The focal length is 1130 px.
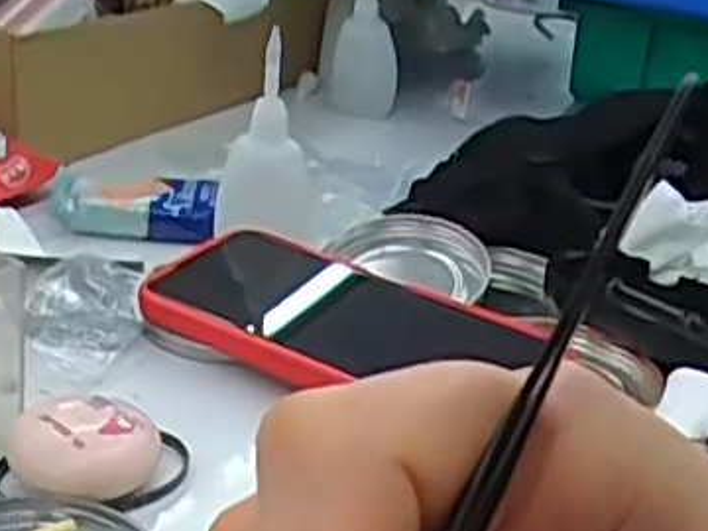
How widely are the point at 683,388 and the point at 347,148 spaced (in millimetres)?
372

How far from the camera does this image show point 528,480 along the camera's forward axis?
13.4 centimetres

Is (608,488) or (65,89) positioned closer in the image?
(608,488)

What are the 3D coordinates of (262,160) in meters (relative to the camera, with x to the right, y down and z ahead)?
(-0.042, -0.048, 0.520)

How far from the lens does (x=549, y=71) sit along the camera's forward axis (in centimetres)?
92.4

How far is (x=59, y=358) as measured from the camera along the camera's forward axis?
0.431 m

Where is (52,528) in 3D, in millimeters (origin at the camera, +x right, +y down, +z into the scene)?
(-93, 81, 339)

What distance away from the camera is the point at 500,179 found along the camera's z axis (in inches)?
23.29

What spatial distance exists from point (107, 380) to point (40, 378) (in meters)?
0.026

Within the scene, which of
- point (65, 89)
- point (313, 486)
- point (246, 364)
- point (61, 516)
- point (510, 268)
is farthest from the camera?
point (65, 89)

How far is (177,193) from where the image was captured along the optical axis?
56.3 centimetres

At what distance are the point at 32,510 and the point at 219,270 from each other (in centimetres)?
20.9

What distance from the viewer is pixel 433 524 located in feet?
0.403

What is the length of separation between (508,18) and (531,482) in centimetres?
107.9

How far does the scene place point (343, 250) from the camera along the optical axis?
0.523m

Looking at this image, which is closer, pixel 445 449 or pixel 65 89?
pixel 445 449

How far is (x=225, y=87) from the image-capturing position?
70.8cm

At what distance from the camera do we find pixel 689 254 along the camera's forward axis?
0.518 m

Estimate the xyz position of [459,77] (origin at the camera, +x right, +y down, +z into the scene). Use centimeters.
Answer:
(9.4, -16.8, 103.7)

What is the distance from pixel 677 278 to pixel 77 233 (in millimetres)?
285

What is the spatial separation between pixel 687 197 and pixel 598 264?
0.049 metres

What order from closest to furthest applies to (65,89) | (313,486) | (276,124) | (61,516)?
(313,486) → (61,516) → (276,124) → (65,89)

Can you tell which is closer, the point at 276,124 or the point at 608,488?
the point at 608,488
